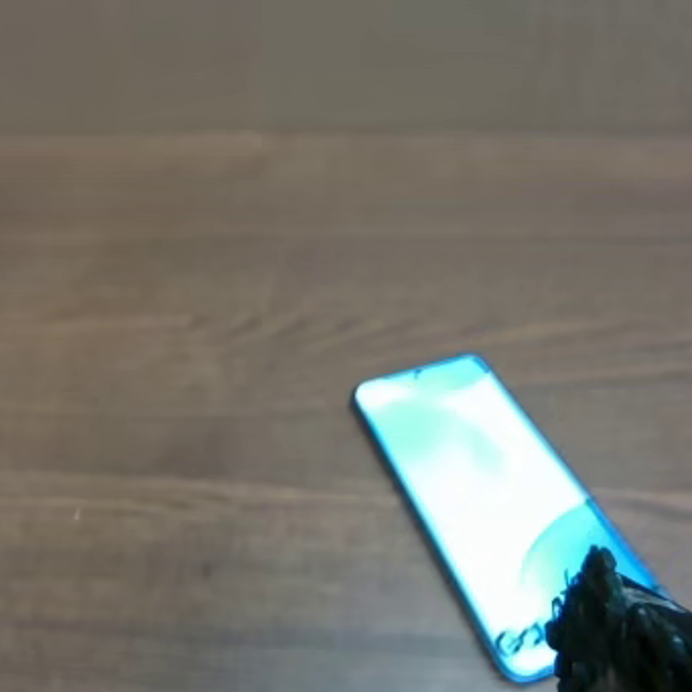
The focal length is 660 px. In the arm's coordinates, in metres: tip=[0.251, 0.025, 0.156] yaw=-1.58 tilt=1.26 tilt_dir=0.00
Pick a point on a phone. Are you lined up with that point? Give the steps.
Phone: pixel (508, 510)
Where the gripper would land if lowered straight down: below the picture
Error right in the picture ≈ 0.104 m
Error up in the picture ≈ 0.119 m
Picture right, in the arm's axes = (cos(yaw), sin(yaw)) = (cos(-1.58), sin(-1.58)) = (-0.009, -1.000)
Picture up, in the arm's axes = (-sin(yaw), cos(yaw)) = (1.000, -0.009)
Move = error right × picture right + error up × picture up = 0.104 × (-0.009, -1.000) + 0.119 × (1.000, -0.009) = (0.118, -0.105) m
New position = tip + move = (0.251, 0.025) + (0.118, -0.105) = (0.369, -0.080) m
Length of the move = √(0.118² + (-0.105)²) = 0.158 m
Lined up (within 0.02 m)? 0.158 ≥ 0.02, so no
